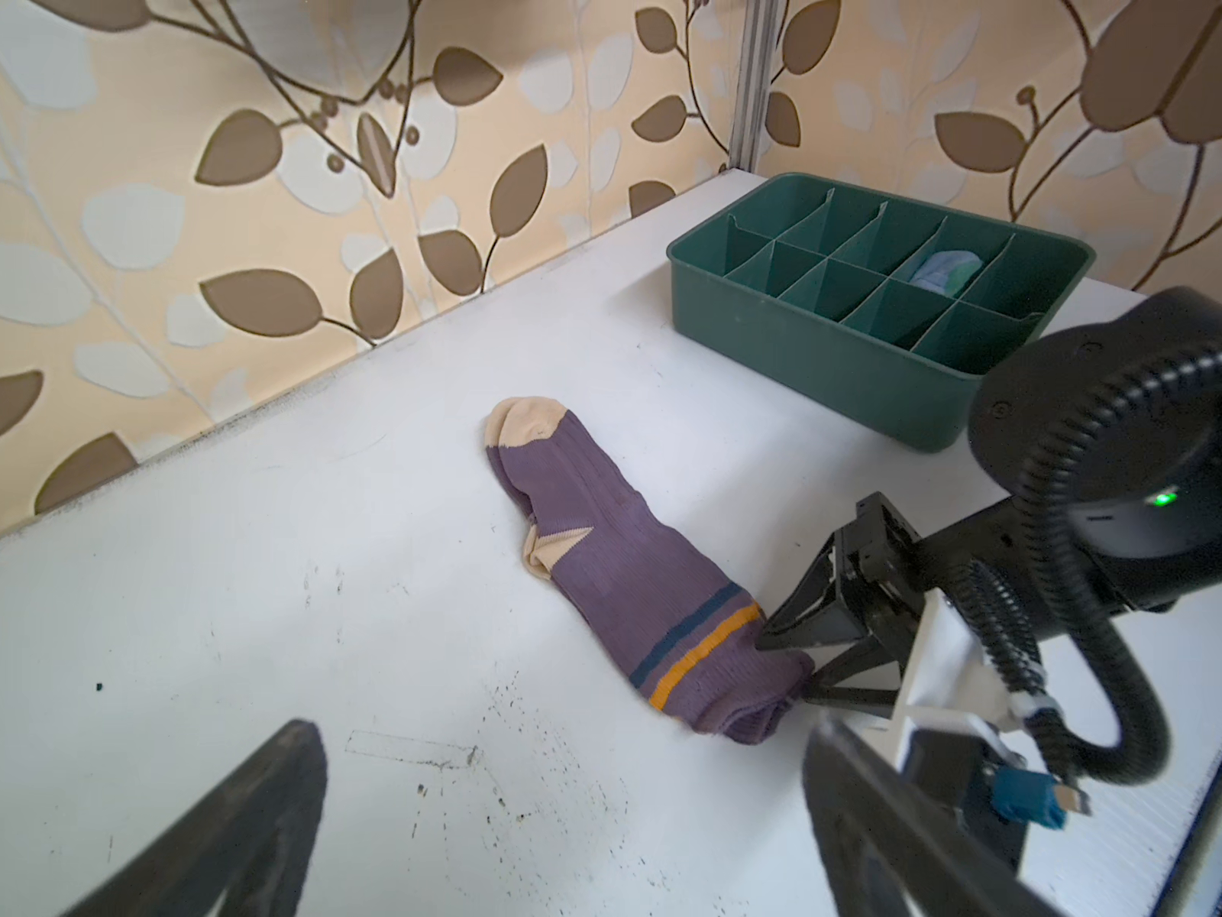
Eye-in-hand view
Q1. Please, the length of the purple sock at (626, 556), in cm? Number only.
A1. 32.2

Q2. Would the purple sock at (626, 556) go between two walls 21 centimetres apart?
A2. yes

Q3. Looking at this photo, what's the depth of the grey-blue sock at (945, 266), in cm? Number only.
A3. 48.4

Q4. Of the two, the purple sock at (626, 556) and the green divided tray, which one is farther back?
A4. green divided tray

